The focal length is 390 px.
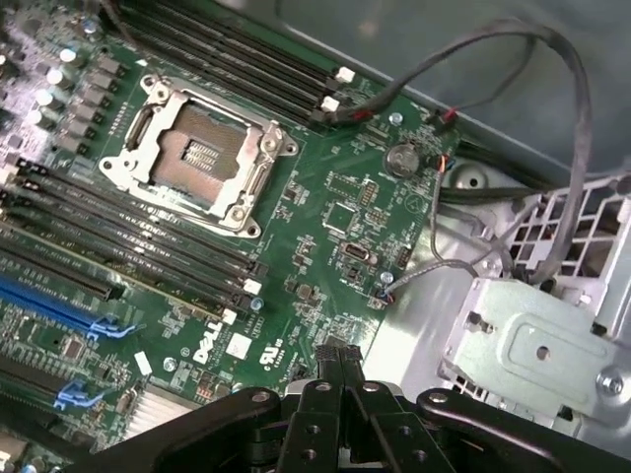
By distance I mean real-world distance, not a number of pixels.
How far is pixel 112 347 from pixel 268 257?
0.106m

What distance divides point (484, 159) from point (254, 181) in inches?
6.23

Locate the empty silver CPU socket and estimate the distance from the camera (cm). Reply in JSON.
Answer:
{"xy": [202, 154], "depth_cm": 23.5}

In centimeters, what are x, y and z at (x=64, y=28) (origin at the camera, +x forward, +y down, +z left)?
(23.0, -12.8, 15.0)

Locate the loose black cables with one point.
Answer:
(578, 81)

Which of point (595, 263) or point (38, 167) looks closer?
point (595, 263)

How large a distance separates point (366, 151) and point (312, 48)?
0.238 ft

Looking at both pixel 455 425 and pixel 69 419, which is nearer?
pixel 455 425

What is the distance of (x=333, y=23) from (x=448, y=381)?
0.231 meters

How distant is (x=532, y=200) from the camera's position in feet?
0.853

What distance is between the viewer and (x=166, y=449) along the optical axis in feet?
0.256

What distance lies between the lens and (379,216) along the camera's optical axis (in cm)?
24.5

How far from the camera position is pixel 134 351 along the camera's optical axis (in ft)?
0.749

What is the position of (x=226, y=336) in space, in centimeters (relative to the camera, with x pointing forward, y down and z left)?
(23.3, 5.7, 5.3)

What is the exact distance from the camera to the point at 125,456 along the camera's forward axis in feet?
0.246

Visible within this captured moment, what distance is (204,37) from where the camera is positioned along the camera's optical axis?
236 mm

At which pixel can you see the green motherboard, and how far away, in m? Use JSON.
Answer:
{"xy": [326, 211], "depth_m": 0.242}

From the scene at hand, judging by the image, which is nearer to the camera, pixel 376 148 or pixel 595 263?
pixel 595 263

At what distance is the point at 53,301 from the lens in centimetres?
22.4

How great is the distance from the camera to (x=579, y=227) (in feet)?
0.678
